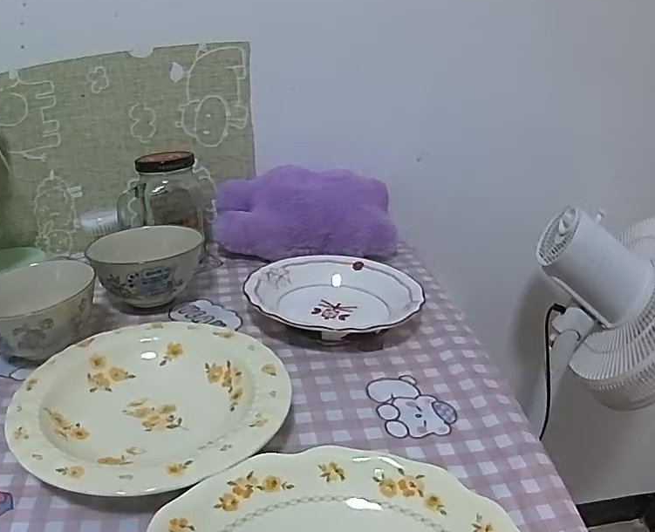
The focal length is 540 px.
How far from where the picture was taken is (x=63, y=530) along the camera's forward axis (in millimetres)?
264

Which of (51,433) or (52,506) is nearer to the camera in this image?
(52,506)

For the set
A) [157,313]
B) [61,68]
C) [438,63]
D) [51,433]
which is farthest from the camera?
[438,63]

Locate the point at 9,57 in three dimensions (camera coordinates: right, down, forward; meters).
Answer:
(-0.407, -0.316, 0.611)

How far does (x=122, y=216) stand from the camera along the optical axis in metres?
0.620

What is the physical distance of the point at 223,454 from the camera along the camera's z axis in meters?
0.297

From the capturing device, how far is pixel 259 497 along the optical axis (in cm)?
27.9

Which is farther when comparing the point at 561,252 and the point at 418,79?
the point at 418,79

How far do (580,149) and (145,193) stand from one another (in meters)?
0.652

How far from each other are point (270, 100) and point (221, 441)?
51.3 centimetres

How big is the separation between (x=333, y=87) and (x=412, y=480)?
55.4cm

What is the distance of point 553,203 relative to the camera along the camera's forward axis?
811mm

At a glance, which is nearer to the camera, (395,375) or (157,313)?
(395,375)

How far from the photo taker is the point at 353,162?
74.7 centimetres

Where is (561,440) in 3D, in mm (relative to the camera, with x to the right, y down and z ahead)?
(512, 333, 1026)

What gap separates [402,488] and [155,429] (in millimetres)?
181

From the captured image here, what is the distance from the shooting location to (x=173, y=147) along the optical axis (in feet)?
2.302

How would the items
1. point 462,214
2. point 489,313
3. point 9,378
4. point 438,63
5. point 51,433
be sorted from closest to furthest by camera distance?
point 51,433, point 9,378, point 438,63, point 462,214, point 489,313

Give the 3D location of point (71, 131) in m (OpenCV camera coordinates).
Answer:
(-0.335, -0.201, 0.667)

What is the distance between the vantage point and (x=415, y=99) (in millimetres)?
727

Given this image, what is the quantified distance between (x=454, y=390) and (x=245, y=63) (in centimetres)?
48.8

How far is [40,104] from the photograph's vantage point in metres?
0.645

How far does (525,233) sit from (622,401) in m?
0.302
